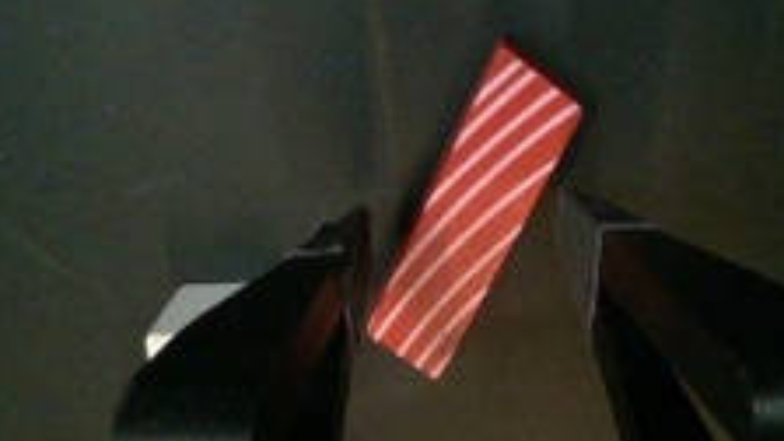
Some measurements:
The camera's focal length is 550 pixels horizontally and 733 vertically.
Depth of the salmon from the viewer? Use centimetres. 13.8 cm
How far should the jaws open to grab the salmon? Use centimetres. 2.4 cm
